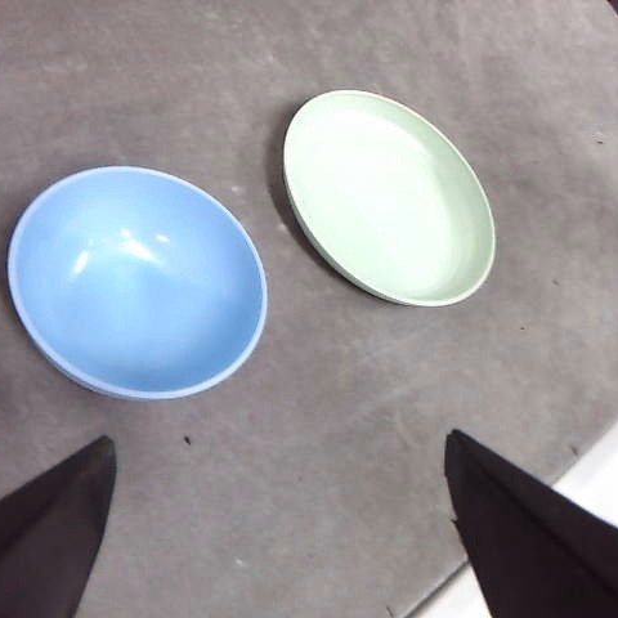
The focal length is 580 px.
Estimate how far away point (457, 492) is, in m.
0.112
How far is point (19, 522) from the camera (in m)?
0.087
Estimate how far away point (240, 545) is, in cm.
32.6
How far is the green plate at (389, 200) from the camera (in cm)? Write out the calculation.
Actual size ≈ 19.7 cm
Edge pixels: (298, 110), (476, 288)
Size in pixels = sqrt((476 - 298)^2 + (288 - 110)^2) = 252 px
Distance from the camera = focal length * actual size / size in pixels = 580 * 19.7 / 252 = 45.3 cm
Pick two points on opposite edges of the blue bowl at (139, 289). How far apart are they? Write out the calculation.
Actual size ≈ 13.6 cm
Edge pixels: (9, 282), (264, 282)
Size in pixels = 264 - 9 = 255 px
